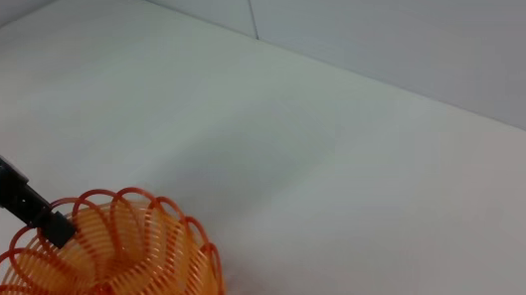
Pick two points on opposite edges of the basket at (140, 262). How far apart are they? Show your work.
True span ≈ 14.2 cm
Edges: (1, 255), (218, 255)
Span in the image = 218 − 1 = 217 px
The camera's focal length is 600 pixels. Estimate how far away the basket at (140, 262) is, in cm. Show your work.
Depth = focal length × true span / span in the image = 600 × 14.2 / 217 = 39.3 cm
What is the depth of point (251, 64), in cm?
62.1
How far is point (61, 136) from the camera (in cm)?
59.2
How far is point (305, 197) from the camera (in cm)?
44.3
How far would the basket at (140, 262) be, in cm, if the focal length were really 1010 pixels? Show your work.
Depth = focal length × true span / span in the image = 1010 × 14.2 / 217 = 66.1 cm
